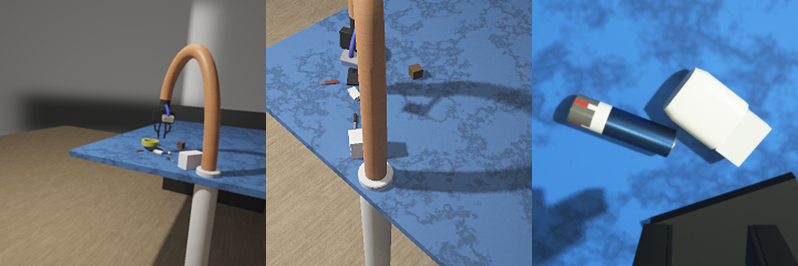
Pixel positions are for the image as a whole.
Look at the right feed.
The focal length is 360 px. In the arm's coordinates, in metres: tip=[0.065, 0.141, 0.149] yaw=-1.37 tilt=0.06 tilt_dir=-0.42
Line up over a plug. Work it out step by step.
Plug: pixel (716, 116)
Going straight down, the gripper lands at: (691, 149)
Gap right in the picture ≈ 0.010 m
Gap up in the picture ≈ 0.023 m
Picture right, in the arm's axes = (cos(yaw), sin(yaw)) = (cos(-1.37), sin(-1.37)) = (0.199, -0.980)
Picture up, in the arm's axes = (-sin(yaw), cos(yaw)) = (0.980, 0.199)
Move = gap right · picture right + gap up · picture up = 0.010 · (0.199, -0.980) + 0.023 · (0.980, 0.199) = (0.025, -0.005) m
Target = tip + move = (0.065, 0.141) + (0.025, -0.005) = (0.090, 0.136) m
Distance to move = √(0.025² + (-0.005)²) = 0.025 m
Lined up before the move (within 0.02 m)? 0.025 ≥ 0.02, so no
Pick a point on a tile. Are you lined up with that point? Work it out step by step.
Tile: pixel (724, 229)
Going straight down, the gripper lands at: (691, 149)
Gap right in the picture ≈ 0.018 m
Gap up in the picture ≈ -0.041 m
Picture right, in the arm's axes = (cos(yaw), sin(yaw)) = (cos(-1.37), sin(-1.37)) = (0.199, -0.980)
Picture up, in the arm's axes = (-sin(yaw), cos(yaw)) = (0.980, 0.199)
Move = gap right · picture right + gap up · picture up = 0.018 · (0.199, -0.980) + (-0.041) · (0.980, 0.199) = (-0.037, -0.026) m
Target = tip + move = (0.065, 0.141) + (-0.037, -0.026) = (0.028, 0.115) m
Distance to move = √((-0.037)² + (-0.026)²) = 0.045 m
Lined up (within 0.02 m)? 0.045 ≥ 0.02, so no
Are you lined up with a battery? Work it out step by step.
Battery: pixel (622, 125)
Going straight down, the gripper lands at: (691, 149)
Gap right in the picture ≈ -0.033 m
Gap up in the picture ≈ 0.017 m
Picture right, in the arm's axes = (cos(yaw), sin(yaw)) = (cos(-1.37), sin(-1.37)) = (0.199, -0.980)
Picture up, in the arm's axes = (-sin(yaw), cos(yaw)) = (0.980, 0.199)
Move = gap right · picture right + gap up · picture up = -0.033 · (0.199, -0.980) + 0.017 · (0.980, 0.199) = (0.010, 0.036) m
Target = tip + move = (0.065, 0.141) + (0.010, 0.036) = (0.075, 0.177) m
Distance to move = √(0.010² + 0.036²) = 0.037 m
Lined up (within 0.02 m)? 0.037 ≥ 0.02, so no
